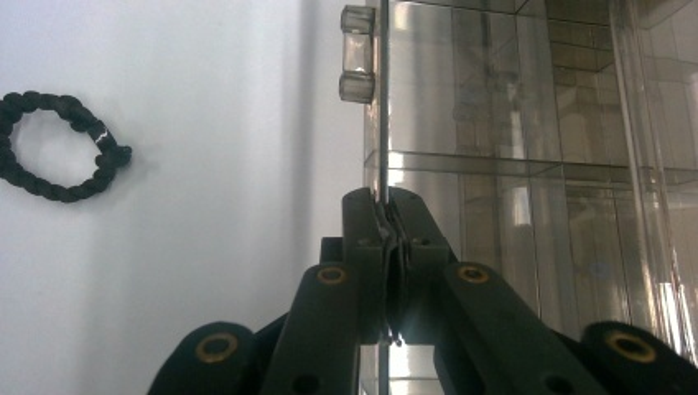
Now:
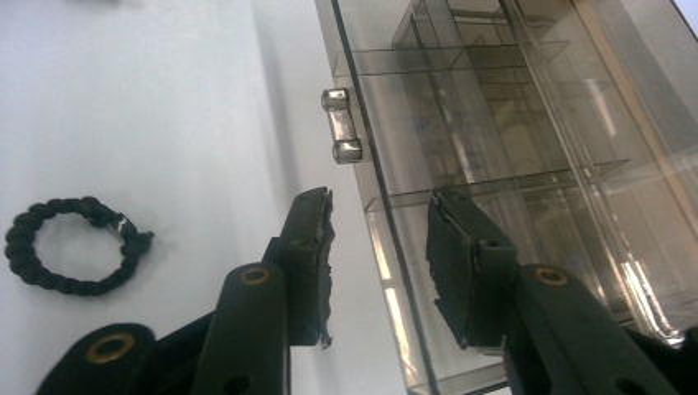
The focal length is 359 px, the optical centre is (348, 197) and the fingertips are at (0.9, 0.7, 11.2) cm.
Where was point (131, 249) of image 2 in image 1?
[107, 160]
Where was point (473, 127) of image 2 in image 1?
[526, 92]
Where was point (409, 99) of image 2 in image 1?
[453, 42]
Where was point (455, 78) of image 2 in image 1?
[520, 26]
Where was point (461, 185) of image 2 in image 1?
[490, 158]
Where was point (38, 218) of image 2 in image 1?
[16, 109]
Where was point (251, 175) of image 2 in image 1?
[257, 104]
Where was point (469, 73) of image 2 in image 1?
[540, 24]
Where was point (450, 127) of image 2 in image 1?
[494, 86]
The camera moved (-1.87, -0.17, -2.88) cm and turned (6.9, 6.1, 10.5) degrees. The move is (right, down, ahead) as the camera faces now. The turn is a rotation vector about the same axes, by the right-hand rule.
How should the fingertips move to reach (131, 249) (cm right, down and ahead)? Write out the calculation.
Same point in image 1: (107, 160)
Lens distortion: small
With the camera's turn undone = (107, 160) rotated by (-6.9, -6.1, -10.5) degrees = (48, 254)
Parallax in x = 48 − 131 = -83 px
Pixels from centre = 48 − 348 = -300 px
Depth = (focal length × move right − pixels from centre × move ahead) ÷ parallax = (359 × (-1.87) − (-300) × (-2.88)) ÷ (-83) = (-671.33 − 864) ÷ (-83) = -1535.33 ÷ (-83) = 18.5 cm
Right of the camera = (x − centre x) × depth ÷ focal length = (131 − 348) × 18.5 ÷ 359 = -11.2 cm
Down from the camera = (y − centre y) × depth ÷ focal length = (249 − 197) × 18.5 ÷ 359 = 2.7 cm
Offset = (right, down, depth) − fingertips = (-11.2, 2.7, 18.5) − (0.9, 0.7, 11.2) = (-12.1, 2.0, 7.3) cm
Would the fingertips close on that exact spot? no
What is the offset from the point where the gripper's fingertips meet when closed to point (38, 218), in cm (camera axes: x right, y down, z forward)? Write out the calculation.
Same point in image 1: (16, 109)
Lens distortion: small
With the camera's turn undone = (16, 109) rotated by (-6.9, -6.1, -10.5) degrees = (-66, 217)
Parallax in x = -66 − 38 = -104 px
Pixels from centre = -66 − 348 = -414 px
Depth = (focal length × move right − pixels from centre × move ahead) ÷ parallax = (359 × (-1.87) − (-414) × (-2.88)) ÷ (-104) = (-671.33 − 1192.32) ÷ (-104) = -1863.65 ÷ (-104) = 17.9 cm
Right of the camera ≈ -15.6 cm
Down from the camera ≈ 1.1 cm
Offset = (right, down, depth) − fingertips = (-15.6, 1.1, 17.9) − (0.9, 0.7, 11.2) = (-16.5, 0.4, 6.7) cm
Would the fingertips close on that exact spot? no
